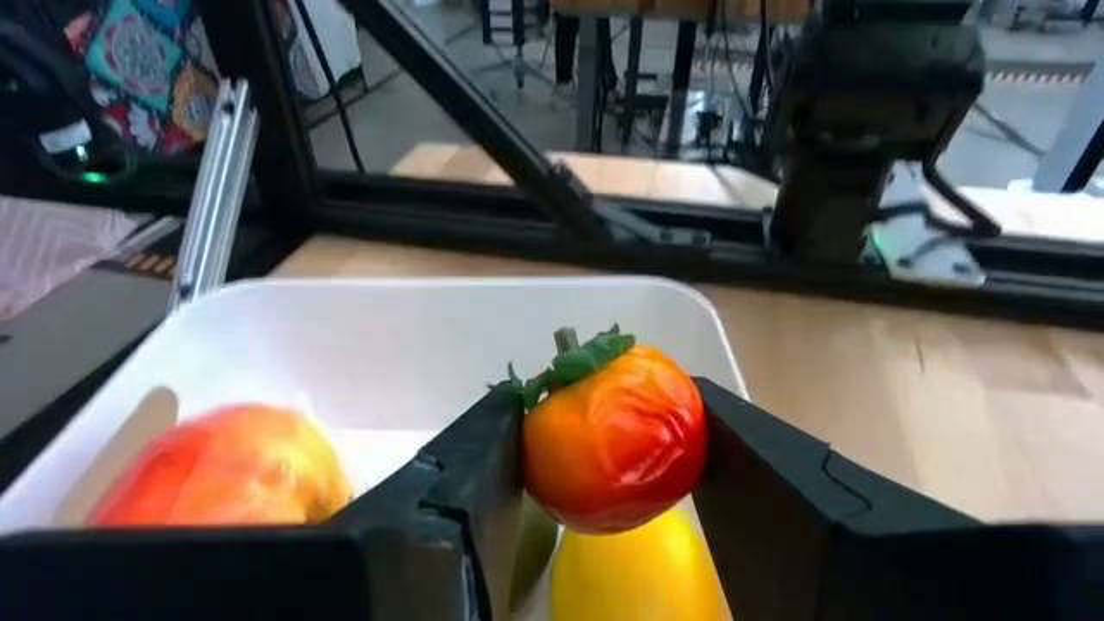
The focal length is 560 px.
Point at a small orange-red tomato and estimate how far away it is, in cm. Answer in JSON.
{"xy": [613, 432], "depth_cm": 8.8}
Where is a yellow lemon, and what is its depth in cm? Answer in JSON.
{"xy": [625, 570], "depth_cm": 15.3}
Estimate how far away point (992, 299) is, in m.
0.329
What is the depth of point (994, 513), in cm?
23.1
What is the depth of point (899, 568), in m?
0.049
